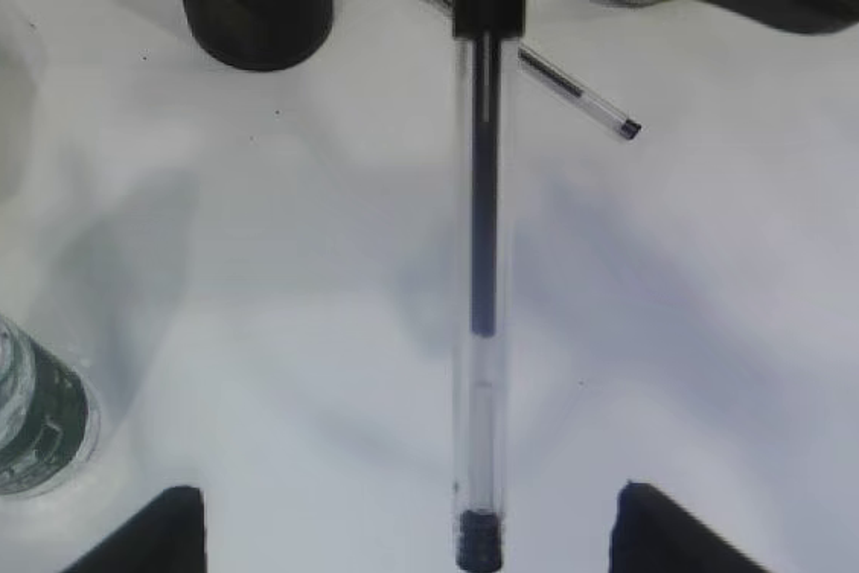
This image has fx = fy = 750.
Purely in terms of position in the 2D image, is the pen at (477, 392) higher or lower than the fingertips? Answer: Higher.
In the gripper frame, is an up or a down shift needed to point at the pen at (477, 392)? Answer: Down.
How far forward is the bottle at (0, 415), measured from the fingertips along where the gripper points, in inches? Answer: 4.6 in.
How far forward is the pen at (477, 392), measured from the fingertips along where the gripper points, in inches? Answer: 8.8 in.
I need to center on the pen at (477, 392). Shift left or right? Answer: Right.
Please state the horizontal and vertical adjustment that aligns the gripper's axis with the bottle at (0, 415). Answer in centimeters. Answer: 13.0 cm left, 3.7 cm down.
